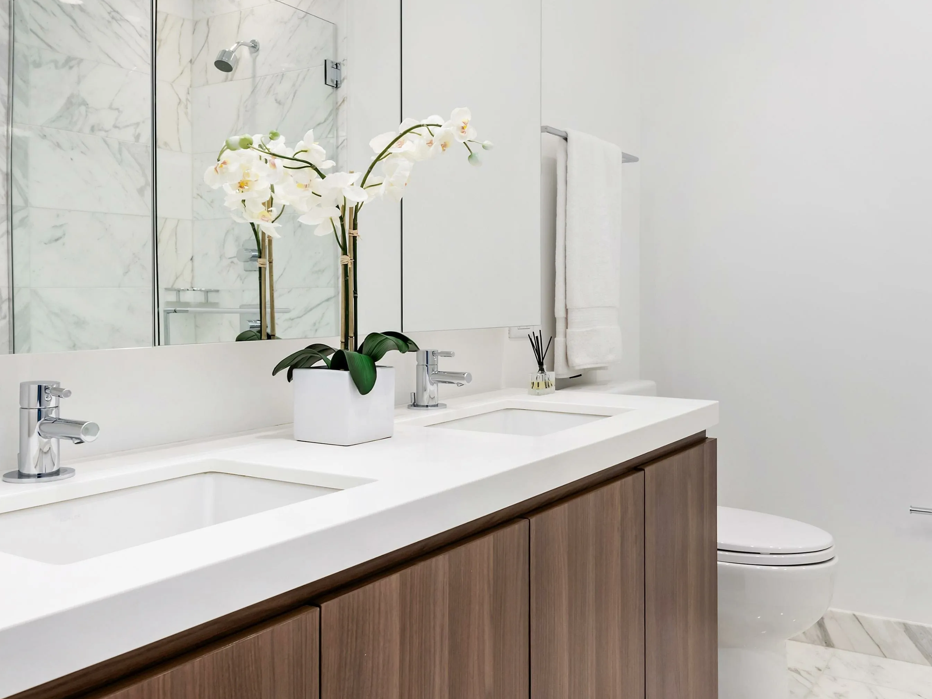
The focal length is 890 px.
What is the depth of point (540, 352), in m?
2.27
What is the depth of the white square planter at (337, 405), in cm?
129.4
